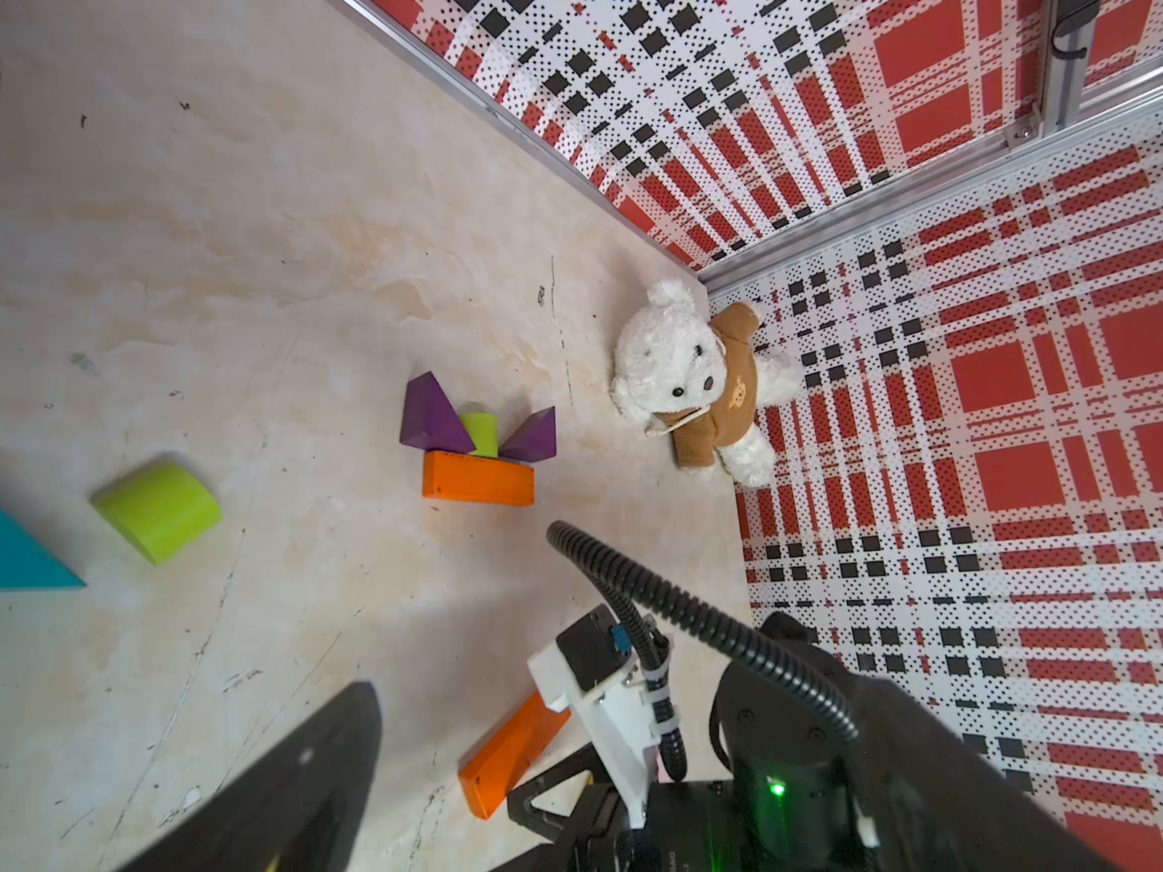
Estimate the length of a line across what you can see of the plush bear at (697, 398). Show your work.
Physical span ≈ 18.9 cm
Edge pixels: (677, 462), (727, 308)
Span in the image = √((727 − 677)² + (462 − 308)²) = 162 px
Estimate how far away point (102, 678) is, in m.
0.204
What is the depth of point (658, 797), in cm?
24.6
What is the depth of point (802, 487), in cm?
72.5
